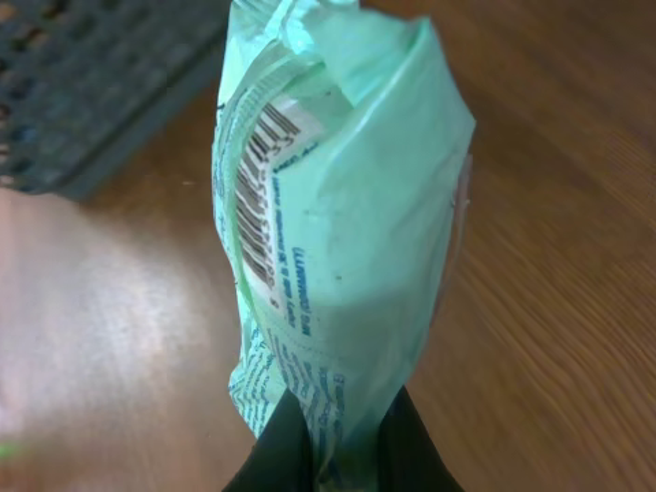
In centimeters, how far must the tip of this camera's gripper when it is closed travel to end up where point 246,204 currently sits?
5.0

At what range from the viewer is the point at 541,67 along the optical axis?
0.315 m

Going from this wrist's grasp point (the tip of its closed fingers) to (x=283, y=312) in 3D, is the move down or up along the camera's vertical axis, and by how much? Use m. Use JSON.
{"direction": "up", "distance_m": 0.024}

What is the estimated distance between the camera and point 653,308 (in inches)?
9.22

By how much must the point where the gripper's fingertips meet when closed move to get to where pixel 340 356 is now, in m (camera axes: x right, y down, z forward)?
(0.000, -0.017, -0.025)

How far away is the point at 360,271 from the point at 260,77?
3.5 cm

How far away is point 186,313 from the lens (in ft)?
1.236

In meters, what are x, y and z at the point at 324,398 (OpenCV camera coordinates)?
(-0.001, 0.025, 0.073)

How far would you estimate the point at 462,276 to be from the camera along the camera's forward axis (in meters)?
0.286

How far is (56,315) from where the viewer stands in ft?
1.479

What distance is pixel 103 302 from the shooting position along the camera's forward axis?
42.6 cm

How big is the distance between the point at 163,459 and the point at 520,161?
0.337 meters

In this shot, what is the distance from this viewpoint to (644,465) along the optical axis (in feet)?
0.700

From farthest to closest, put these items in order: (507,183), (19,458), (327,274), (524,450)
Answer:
1. (19,458)
2. (507,183)
3. (524,450)
4. (327,274)

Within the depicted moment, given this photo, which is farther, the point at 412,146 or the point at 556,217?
the point at 556,217

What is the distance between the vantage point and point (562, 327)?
0.822ft

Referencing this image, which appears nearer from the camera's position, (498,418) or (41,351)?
(498,418)

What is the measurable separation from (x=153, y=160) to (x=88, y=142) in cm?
6.3

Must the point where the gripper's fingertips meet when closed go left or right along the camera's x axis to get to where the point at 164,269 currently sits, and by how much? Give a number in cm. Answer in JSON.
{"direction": "left", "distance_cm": 15.0}

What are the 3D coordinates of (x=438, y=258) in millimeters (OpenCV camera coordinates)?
(19, 2, 74)

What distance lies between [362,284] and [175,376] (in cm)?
33.2

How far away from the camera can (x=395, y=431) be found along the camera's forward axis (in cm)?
6.6

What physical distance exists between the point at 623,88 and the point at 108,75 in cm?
41.6

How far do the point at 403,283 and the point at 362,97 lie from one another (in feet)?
0.095

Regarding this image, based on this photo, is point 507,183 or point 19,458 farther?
point 19,458

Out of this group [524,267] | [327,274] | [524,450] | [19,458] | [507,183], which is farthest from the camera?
[19,458]

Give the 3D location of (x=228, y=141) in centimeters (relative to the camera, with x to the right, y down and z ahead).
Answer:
(-1.6, -1.7, 7.3)
